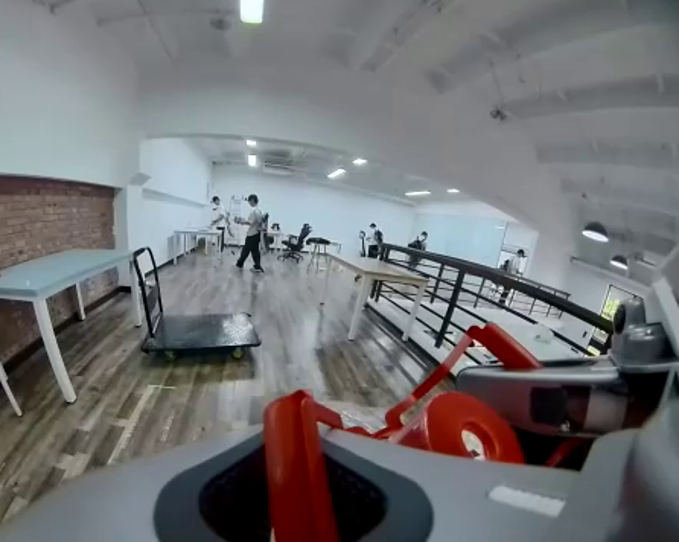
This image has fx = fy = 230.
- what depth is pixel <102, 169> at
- 5.1 ft
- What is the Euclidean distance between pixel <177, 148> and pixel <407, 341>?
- 17.2 ft
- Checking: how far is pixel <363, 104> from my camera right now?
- 8.6 ft
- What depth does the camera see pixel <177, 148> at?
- 12.1 ft
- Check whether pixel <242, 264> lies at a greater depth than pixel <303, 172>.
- no
